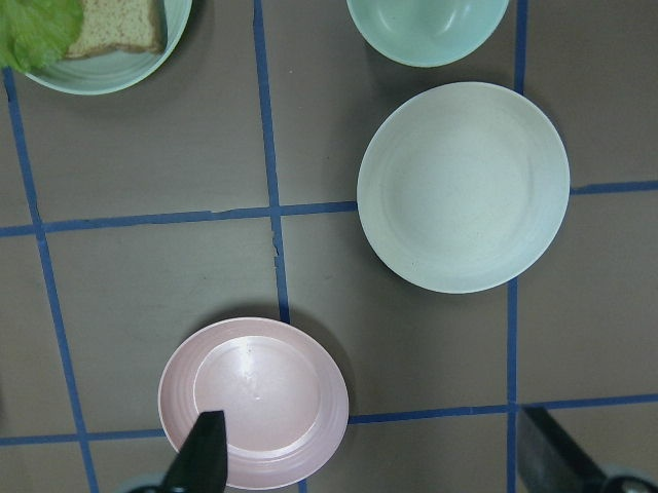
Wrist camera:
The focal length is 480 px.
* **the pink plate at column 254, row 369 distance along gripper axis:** 0.34 metres.
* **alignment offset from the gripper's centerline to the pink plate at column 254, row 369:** 0.10 metres to the left, 0.11 metres down.
